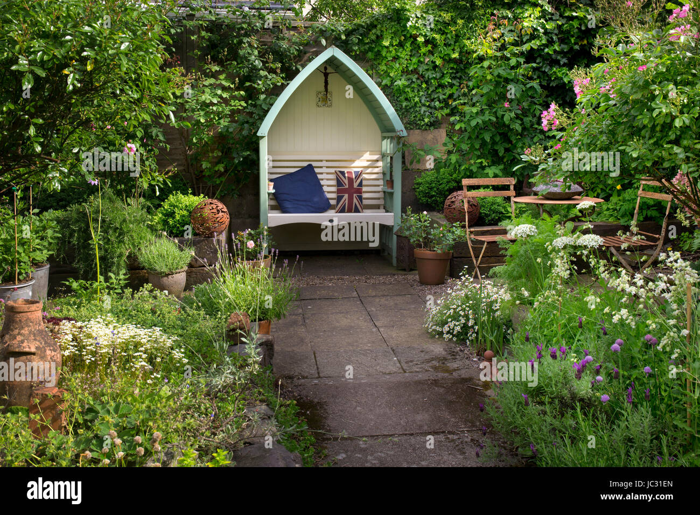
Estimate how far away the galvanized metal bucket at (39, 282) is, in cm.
509.4
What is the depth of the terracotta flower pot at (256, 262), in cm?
607.8
